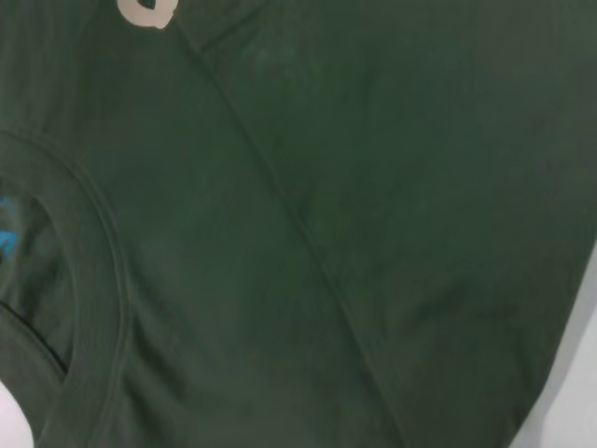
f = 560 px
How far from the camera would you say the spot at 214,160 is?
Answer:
The depth is 24.3 cm.
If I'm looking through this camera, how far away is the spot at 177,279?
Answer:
The depth is 24.4 cm.
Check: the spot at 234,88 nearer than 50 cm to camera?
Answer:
Yes.
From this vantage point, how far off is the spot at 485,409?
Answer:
Depth: 20.5 cm.
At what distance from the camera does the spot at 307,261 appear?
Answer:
About 22.9 cm from the camera.
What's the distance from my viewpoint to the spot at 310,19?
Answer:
Its depth is about 23.6 cm.
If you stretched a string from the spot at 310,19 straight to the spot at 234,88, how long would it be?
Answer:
Straight line: 4.3 cm.
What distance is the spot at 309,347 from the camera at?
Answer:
22.6 cm, roughly.
